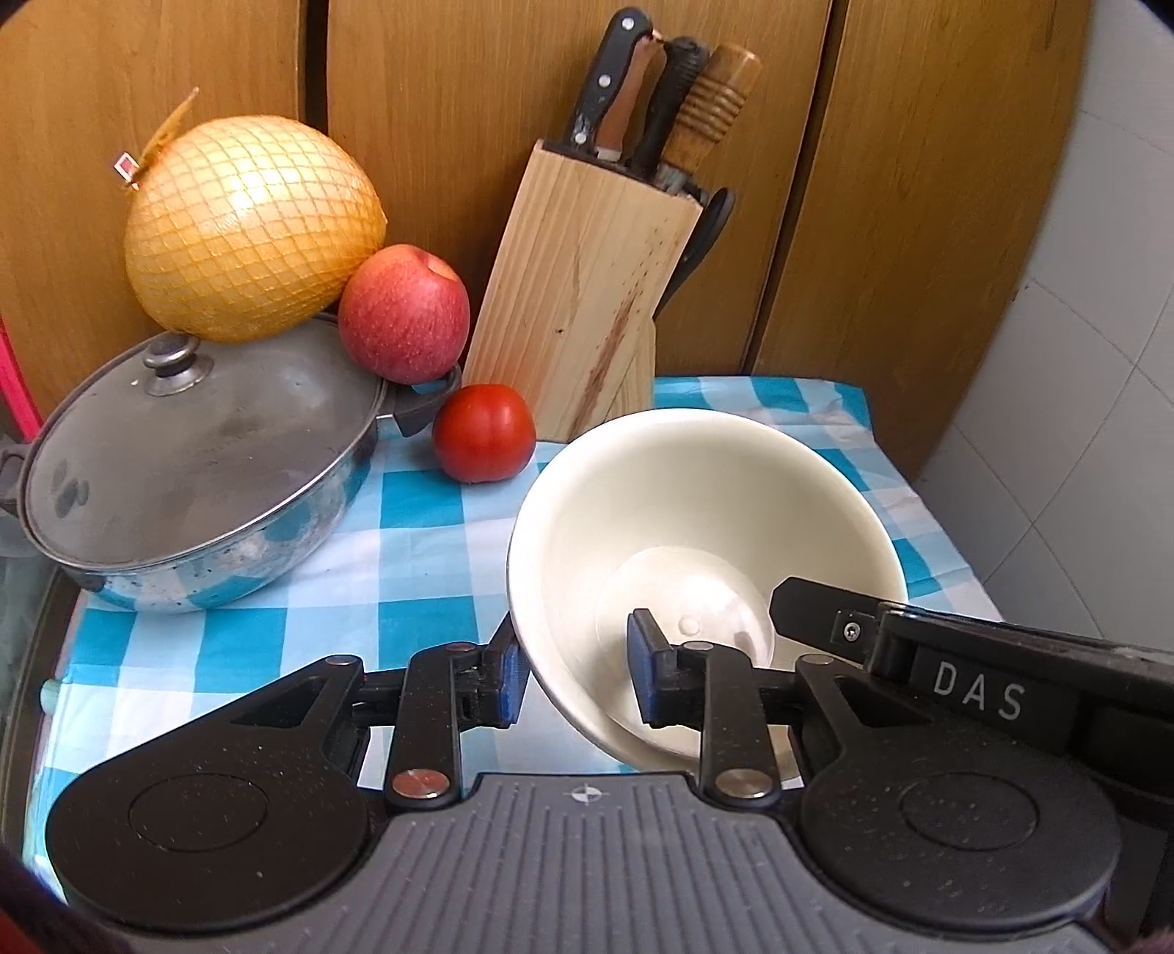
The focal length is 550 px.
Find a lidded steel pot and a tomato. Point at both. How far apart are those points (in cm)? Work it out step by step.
Lidded steel pot: pixel (197, 470), depth ≈ 22.5 cm
Tomato: pixel (483, 434), depth ≈ 34.2 cm
Offset in the image plane ≈ 13.3 cm
Depth offset = 34.2 - 22.5 = 11.7 cm
Straight-line distance = sqrt(offset in the image plane^2 + depth offset^2) = sqrt(13.3^2 + 11.7^2) = 17.7 cm
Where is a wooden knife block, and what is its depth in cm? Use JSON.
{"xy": [579, 294], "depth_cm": 33.9}
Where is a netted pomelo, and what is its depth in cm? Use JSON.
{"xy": [249, 228], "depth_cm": 21.6}
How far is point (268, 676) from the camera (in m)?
0.247
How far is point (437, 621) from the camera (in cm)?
29.2
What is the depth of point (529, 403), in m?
0.396
